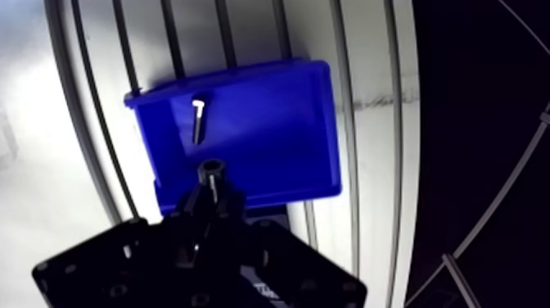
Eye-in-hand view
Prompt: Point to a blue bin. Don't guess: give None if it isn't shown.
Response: (278, 123)

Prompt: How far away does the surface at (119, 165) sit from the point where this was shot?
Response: 0.322 metres

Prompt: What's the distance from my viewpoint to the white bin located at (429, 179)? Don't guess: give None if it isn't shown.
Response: None

